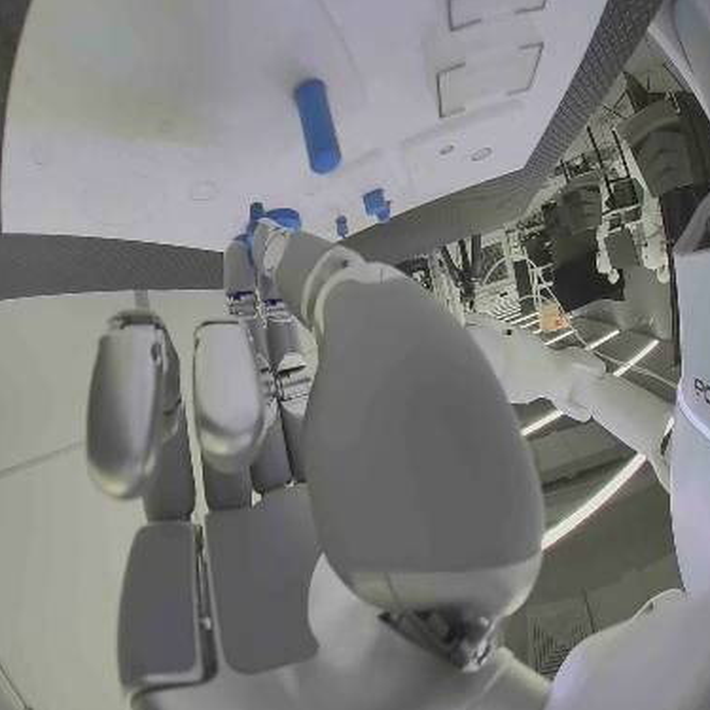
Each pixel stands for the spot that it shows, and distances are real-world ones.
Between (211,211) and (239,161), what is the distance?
66 mm

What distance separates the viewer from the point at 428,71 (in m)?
0.106

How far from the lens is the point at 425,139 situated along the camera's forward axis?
176 mm

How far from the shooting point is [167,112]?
83mm

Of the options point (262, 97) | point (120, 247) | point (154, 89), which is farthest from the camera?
point (120, 247)

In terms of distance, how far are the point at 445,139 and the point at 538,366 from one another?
1.183 feet

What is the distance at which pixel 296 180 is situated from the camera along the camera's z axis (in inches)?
7.56

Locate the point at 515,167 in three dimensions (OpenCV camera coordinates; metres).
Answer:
(0.208, -0.183, 0.251)

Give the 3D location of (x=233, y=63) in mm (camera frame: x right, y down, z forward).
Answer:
(-53, -105, 76)

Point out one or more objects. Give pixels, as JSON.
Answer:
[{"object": "small blue peg", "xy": [277, 220]}]

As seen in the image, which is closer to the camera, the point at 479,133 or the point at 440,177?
the point at 479,133

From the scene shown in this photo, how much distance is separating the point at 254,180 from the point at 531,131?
0.864ft

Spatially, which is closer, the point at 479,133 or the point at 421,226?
the point at 479,133

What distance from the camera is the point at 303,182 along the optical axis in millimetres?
198

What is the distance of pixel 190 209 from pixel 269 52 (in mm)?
141

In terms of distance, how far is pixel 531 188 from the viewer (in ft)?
1.165

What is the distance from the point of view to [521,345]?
381 mm

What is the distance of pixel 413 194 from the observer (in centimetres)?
27.3
